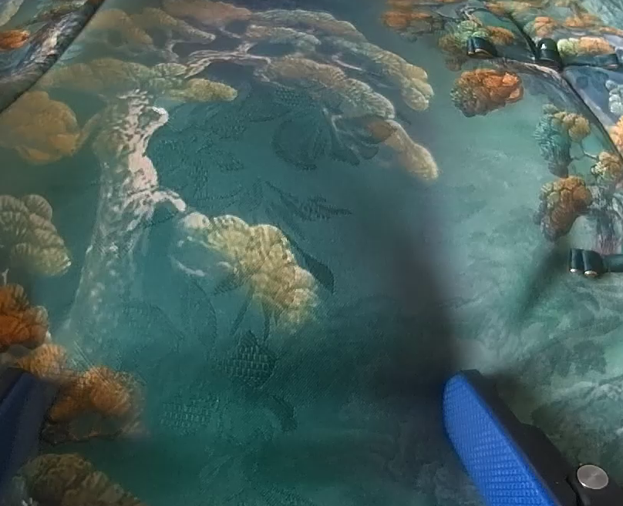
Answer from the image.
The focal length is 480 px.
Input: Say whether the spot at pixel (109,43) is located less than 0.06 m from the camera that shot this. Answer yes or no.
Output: no
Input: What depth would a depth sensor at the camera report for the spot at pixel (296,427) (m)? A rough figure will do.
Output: 0.09 m
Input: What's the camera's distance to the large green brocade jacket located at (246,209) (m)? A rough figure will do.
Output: 0.11 m
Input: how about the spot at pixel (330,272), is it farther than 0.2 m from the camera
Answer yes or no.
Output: no
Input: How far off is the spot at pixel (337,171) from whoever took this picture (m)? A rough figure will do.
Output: 0.11 m
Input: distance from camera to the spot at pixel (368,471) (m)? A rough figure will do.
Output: 0.08 m
